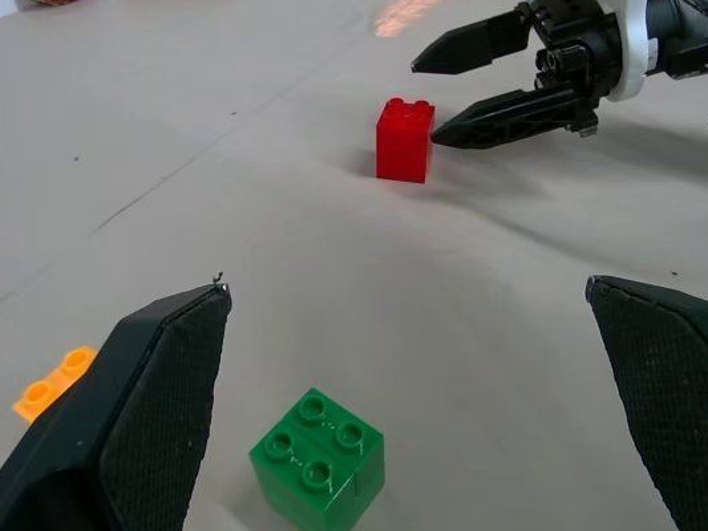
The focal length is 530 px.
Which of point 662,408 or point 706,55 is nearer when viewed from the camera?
point 662,408

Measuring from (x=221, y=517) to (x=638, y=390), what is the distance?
0.160m

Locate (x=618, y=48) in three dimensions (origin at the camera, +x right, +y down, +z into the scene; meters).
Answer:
(0.137, -0.113, 0.268)

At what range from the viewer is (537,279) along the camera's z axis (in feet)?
0.870

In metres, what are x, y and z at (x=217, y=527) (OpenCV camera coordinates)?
(-0.049, 0.095, 0.188)

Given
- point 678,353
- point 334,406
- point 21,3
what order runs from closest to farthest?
point 678,353 < point 334,406 < point 21,3

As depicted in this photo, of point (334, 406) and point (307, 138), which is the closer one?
point (334, 406)

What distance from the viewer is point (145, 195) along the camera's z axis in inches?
13.38

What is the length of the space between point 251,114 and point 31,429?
375 mm

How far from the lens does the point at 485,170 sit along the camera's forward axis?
0.335m

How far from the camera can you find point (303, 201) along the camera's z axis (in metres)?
0.326

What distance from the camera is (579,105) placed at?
28.3cm

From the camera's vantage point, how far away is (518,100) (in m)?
0.285

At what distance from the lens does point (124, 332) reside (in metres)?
0.075

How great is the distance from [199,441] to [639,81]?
0.290 meters

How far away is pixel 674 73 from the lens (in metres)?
0.282

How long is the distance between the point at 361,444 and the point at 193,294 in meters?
0.093

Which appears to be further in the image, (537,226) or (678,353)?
(537,226)

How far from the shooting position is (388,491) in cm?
19.3

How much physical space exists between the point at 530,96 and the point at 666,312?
234mm

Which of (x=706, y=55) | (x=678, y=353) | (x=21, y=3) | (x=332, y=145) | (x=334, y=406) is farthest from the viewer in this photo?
(x=21, y=3)

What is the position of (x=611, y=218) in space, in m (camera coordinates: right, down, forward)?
(0.148, -0.027, 0.296)

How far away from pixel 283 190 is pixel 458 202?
11.0 cm
